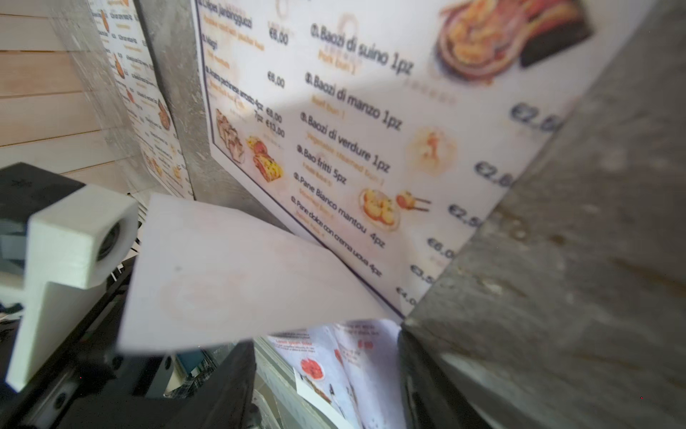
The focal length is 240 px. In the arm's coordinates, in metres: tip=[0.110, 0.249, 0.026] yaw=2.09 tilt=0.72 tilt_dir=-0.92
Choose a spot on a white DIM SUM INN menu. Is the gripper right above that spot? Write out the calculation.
White DIM SUM INN menu: pixel (115, 15)
Spot straight below the gripper: (351, 324)
Gap right in the image: about -0.217 m
Gap up in the image: about 0.114 m
Image right, in the arm's axes = (cos(yaw), sin(yaw)) = (cos(2.09), sin(2.09)) = (-0.496, 0.868)
Image up, in the arm's axes = (-sin(yaw), cos(yaw)) = (-0.868, -0.496)
Move = gap right * image right + gap up * image up = -0.217 * (-0.496, 0.868) + 0.114 * (-0.868, -0.496) = (0.009, -0.245) m
Target = tip + move = (0.110, 0.249) + (0.009, -0.245) = (0.119, 0.004) m
Distance to move = sqrt(0.009^2 + (-0.245)^2) = 0.245 m
Lined up (within 0.02 m)? 0.245 >= 0.02, so no
